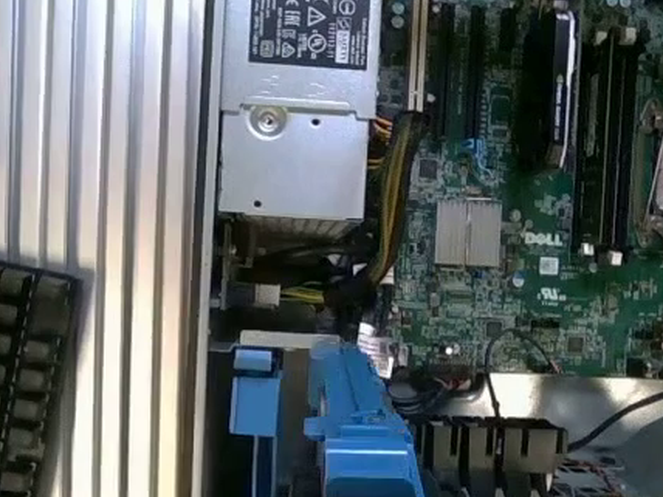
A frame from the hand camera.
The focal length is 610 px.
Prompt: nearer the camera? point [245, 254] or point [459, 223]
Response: point [245, 254]

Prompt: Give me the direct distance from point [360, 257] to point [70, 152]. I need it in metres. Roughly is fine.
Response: 0.22

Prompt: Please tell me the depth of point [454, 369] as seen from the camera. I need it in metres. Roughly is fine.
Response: 0.41

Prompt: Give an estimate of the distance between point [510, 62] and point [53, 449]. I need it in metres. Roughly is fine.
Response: 0.41

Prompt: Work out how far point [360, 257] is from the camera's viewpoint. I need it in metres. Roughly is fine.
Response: 0.38

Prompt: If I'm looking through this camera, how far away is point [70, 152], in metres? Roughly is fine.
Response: 0.43

